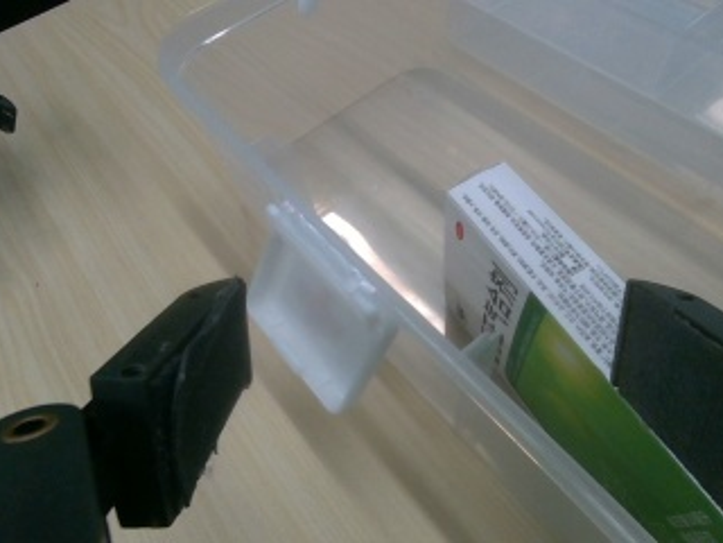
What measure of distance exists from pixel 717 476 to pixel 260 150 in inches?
12.51

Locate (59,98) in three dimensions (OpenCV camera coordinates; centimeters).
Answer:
(-23.9, -13.7, 39.9)

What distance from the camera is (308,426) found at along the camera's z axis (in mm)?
244

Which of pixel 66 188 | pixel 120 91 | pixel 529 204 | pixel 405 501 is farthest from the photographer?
pixel 120 91

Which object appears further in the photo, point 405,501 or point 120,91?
point 120,91

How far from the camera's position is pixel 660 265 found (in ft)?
0.845

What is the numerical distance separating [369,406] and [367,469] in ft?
0.097

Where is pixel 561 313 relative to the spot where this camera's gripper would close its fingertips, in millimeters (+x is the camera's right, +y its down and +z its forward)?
(48, 7, 38)

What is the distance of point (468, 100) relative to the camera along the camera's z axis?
0.337m

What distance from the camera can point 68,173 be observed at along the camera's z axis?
0.356m

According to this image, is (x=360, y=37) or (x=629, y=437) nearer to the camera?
(x=629, y=437)

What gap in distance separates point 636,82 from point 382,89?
17.4 centimetres

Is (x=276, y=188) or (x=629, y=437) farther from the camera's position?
(x=276, y=188)

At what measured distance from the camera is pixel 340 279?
0.555 feet

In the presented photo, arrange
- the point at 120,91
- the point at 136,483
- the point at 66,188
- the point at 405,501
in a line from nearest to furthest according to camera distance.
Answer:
1. the point at 136,483
2. the point at 405,501
3. the point at 66,188
4. the point at 120,91

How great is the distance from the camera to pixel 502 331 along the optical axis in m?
0.194

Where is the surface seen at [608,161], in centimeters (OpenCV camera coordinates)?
(15.3, -6.8, 29.5)

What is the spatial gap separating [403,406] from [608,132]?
0.218 metres

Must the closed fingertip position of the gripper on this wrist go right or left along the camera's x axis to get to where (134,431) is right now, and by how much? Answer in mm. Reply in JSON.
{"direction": "left", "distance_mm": 44}

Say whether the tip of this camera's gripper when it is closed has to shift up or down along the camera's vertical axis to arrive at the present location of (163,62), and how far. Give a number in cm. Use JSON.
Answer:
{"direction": "up", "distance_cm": 10.8}

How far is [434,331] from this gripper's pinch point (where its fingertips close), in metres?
0.044

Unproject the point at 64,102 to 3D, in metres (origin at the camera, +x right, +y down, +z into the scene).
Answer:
(-0.233, -0.132, 0.396)

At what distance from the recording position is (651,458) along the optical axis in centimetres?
13.8

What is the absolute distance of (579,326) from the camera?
0.482ft

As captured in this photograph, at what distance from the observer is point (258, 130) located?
0.351 meters

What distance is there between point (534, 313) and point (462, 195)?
0.164 feet

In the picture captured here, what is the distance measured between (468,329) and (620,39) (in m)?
0.265
